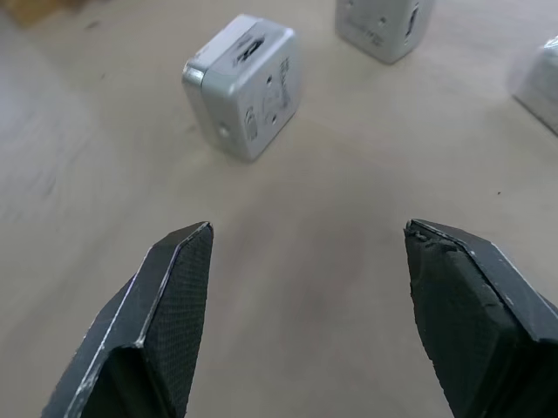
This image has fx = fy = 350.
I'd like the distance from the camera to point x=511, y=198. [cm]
Roughly 12.2cm from the viewpoint.
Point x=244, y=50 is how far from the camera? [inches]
The camera is 5.0in from point x=244, y=50.
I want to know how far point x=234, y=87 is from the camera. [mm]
121mm from the camera.
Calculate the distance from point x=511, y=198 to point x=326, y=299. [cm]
Roughly 7.8cm.
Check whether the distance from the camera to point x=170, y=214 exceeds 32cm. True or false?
false
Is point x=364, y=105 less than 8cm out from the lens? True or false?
false
